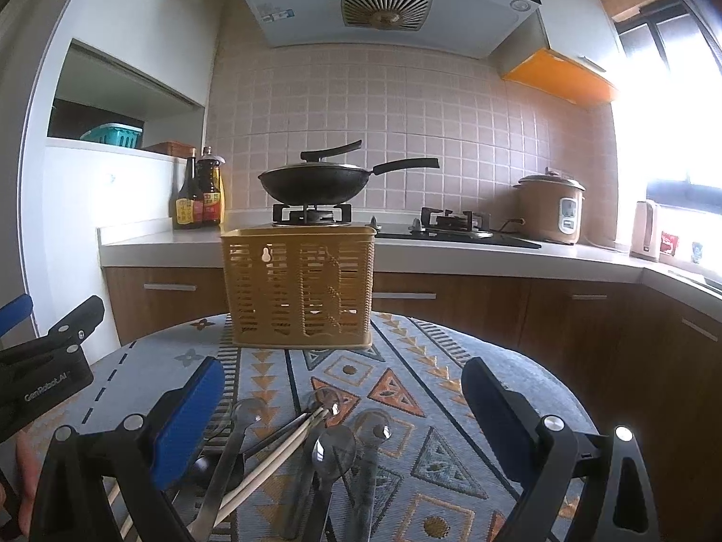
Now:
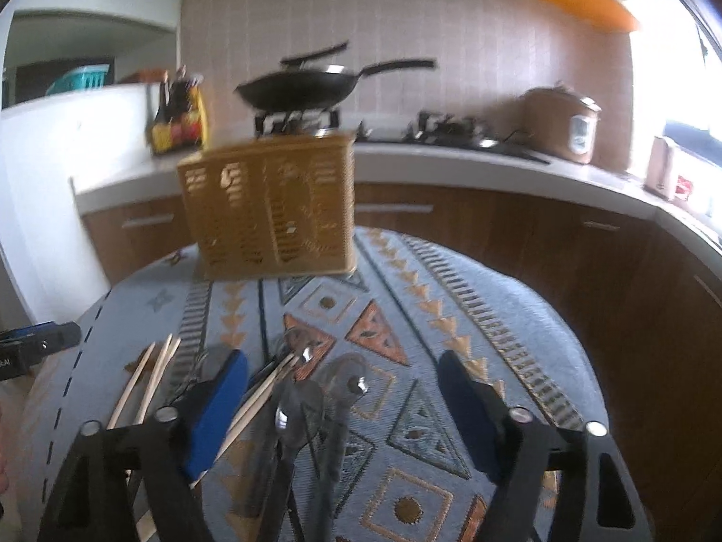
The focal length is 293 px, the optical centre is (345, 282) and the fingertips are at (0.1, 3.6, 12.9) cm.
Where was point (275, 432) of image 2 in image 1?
[310, 468]
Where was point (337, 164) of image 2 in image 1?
[361, 252]
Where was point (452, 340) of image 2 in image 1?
[460, 396]
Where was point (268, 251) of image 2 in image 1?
[296, 324]
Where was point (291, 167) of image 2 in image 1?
[324, 251]
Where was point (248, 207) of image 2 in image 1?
[283, 283]
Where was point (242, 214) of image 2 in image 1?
[277, 289]
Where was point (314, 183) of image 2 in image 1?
[341, 266]
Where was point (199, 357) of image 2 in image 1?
[234, 407]
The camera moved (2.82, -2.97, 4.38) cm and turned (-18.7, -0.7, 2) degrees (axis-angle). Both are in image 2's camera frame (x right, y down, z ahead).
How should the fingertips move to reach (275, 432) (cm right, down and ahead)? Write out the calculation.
Same point in image 1: (310, 468)
Lens distortion: too large to triangulate
Estimated depth ≈ 17.9 cm
Right of the camera ≈ -4.8 cm
Down from the camera ≈ 10.4 cm
From the fingertips = (right, down, depth) - fingertips = (-4.8, 10.4, 17.9) - (0.1, 3.6, 12.9) = (-4.9, 6.8, 5.0) cm
Would closing now pinch that exact spot? no
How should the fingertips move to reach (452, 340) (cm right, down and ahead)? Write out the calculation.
Same point in image 1: (460, 396)
Lens distortion: too large to triangulate
Estimated depth ≈ 24.4 cm
Right of the camera ≈ 9.5 cm
Down from the camera ≈ 5.2 cm
From the fingertips = (right, down, depth) - fingertips = (9.5, 5.2, 24.4) - (0.1, 3.6, 12.9) = (9.4, 1.6, 11.5) cm
Would closing now pinch that exact spot? no
